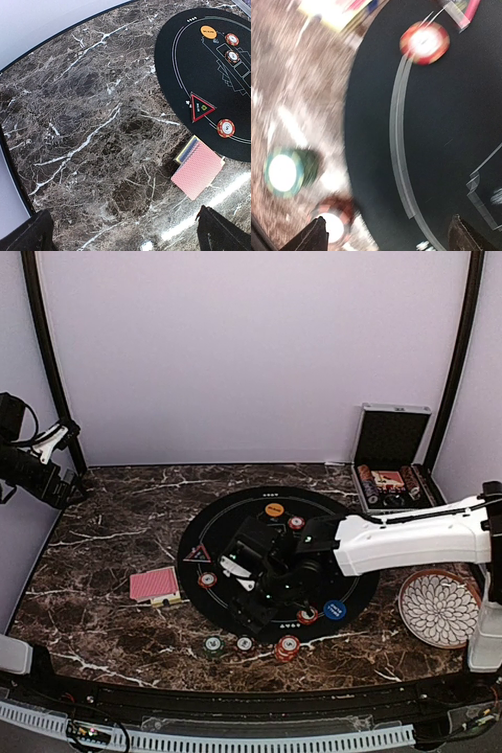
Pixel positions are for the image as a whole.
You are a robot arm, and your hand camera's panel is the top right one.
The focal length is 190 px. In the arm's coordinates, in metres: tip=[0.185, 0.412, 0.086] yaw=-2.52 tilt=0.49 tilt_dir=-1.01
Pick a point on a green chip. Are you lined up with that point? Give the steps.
Green chip: pixel (283, 172)
Where the gripper would land: (386, 194)
Offset right in the picture ≈ -0.083 m
Offset up in the picture ≈ 0.023 m
Picture right, in the arm's axes = (cos(yaw), sin(yaw)) = (cos(-2.52), sin(-2.52)) = (-0.813, -0.582)
Picture up, in the arm's axes = (-sin(yaw), cos(yaw)) = (0.582, -0.813)
Move = offset right * picture right + offset up * picture up = -0.083 * (-0.813, -0.582) + 0.023 * (0.582, -0.813) = (0.081, 0.030) m
Target = tip + move = (0.185, 0.412) + (0.081, 0.030) = (0.266, 0.442) m
Distance to move = sqrt(0.081^2 + 0.030^2) = 0.086 m
Lined up (within 0.02 m)? 0.086 >= 0.02, so no
